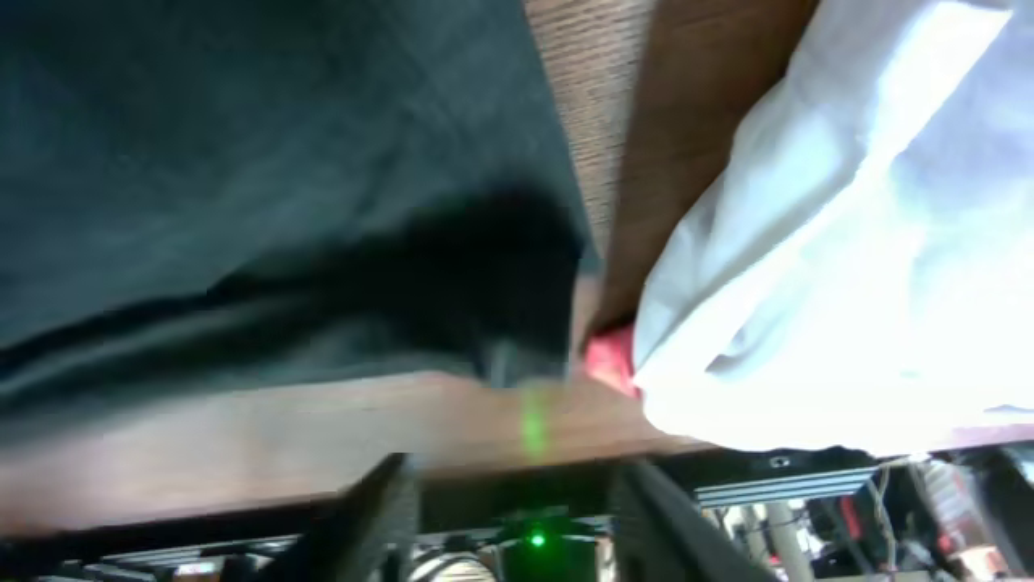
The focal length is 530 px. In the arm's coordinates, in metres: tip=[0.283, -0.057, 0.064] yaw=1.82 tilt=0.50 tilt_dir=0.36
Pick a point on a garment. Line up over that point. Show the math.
Garment: at (243, 178)
Where the gripper would land: (498, 213)
Gap right in the image ≈ -0.053 m
Gap up in the image ≈ 0.025 m
Image right, in the arm's axes = (cos(yaw), sin(yaw)) = (cos(1.82), sin(1.82)) = (-0.247, 0.969)
Image up, in the arm's axes = (-sin(yaw), cos(yaw)) = (-0.969, -0.247)
Move = gap right * image right + gap up * image up = -0.053 * (-0.247, 0.969) + 0.025 * (-0.969, -0.247) = (-0.011, -0.058) m
New position = tip + move = (0.283, -0.057) + (-0.011, -0.058) = (0.272, -0.115) m
Distance to move = sqrt((-0.011)^2 + (-0.058)^2) = 0.059 m
Lined up to begin with (within 0.02 m)? 0.059 >= 0.02, so no
